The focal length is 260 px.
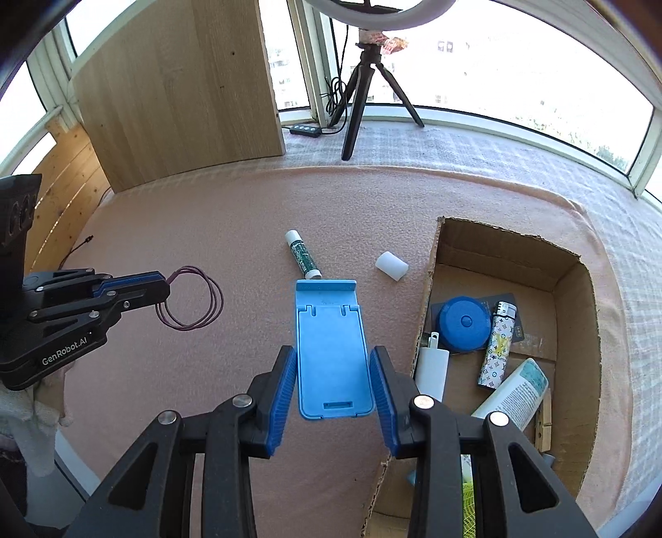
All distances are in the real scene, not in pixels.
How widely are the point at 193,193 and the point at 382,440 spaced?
455mm

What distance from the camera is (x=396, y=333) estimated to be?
22.1cm

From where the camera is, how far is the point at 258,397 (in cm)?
7.8

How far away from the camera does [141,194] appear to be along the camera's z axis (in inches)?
17.24

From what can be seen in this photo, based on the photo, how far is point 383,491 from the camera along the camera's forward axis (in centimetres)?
15.1

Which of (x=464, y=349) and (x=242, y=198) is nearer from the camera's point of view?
(x=464, y=349)

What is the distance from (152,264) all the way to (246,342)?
221 mm

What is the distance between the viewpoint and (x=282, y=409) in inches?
3.14

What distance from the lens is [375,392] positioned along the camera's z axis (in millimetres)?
96

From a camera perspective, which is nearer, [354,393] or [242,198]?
[354,393]

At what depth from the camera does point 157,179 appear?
453mm

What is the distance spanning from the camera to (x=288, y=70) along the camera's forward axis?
0.384 metres

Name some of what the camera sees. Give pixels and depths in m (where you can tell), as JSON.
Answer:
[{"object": "patterned lighter", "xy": [497, 346], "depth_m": 0.182}, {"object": "blue round case", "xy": [464, 323], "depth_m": 0.194}, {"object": "white tube", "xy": [513, 393], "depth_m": 0.148}, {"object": "blue phone stand", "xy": [331, 339], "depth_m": 0.119}, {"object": "open cardboard box", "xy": [579, 298]}]

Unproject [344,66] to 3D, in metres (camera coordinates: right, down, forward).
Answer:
(0.021, -0.412, 0.346)

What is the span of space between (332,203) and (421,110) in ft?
1.098

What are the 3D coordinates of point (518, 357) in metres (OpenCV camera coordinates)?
(0.173, 0.066, 0.184)

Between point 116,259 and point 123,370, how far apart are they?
230 mm

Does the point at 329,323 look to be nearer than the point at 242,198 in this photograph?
Yes
